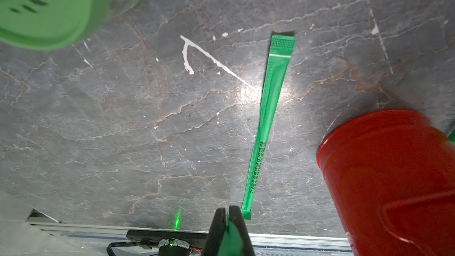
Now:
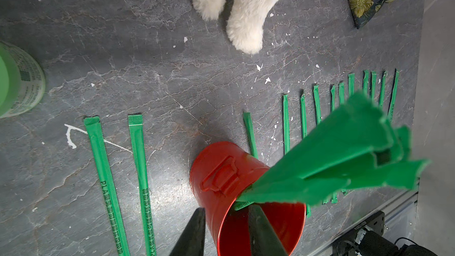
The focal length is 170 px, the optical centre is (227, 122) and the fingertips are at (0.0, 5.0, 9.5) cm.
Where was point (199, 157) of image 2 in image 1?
[352, 126]
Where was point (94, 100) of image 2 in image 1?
out of view
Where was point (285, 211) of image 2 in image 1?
out of view
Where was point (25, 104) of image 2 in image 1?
out of view
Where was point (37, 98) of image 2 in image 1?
out of view
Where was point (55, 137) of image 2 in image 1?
[169, 54]
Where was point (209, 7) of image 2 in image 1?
out of view
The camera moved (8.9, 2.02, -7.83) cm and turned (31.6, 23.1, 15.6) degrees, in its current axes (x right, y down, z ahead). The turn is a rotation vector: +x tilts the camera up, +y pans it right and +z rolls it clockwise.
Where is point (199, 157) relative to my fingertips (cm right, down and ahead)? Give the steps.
In image 1: (352, 126)
Lens distortion: small
Without the rotation = (352, 126) rotated by (-31.6, -23.1, -15.6) degrees = (284, 195)
Parallax in x = 284 - 199 = 85 px
Pixels from centre = 284 - 227 = 57 px
Depth = (focal length * move right - pixels from centre * move ahead) / parallax = (170 * 8.9 - 57 * (-7.83)) / 85 = (1513 - (-446.31)) / 85 = 1959.31 / 85 = 23.1 cm
Right of the camera ~ -3.9 cm
Down from the camera ~ 4.5 cm
From the fingertips = (right, down, depth) - fingertips = (-3.9, 4.5, 23.1) - (0.0, 5.0, 9.5) = (-3.9, -0.5, 13.6) cm
Would closing now pinch that exact spot? no
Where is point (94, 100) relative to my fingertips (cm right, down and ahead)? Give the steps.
In image 1: out of view, so can't triangulate
Depth by eye ~ 18.0 cm
Right of the camera = (x - centre x) * depth / focal length = (94 - 227) * 18.0 / 170 = -14.1 cm
Down from the camera = (y - centre y) * depth / focal length = (100 - 122) * 18.0 / 170 = -2.3 cm
From the fingertips = (right, down, depth) - fingertips = (-14.1, -2.3, 18.0) - (0.0, 5.0, 9.5) = (-14.1, -7.3, 8.5) cm
Would closing now pinch that exact spot? no
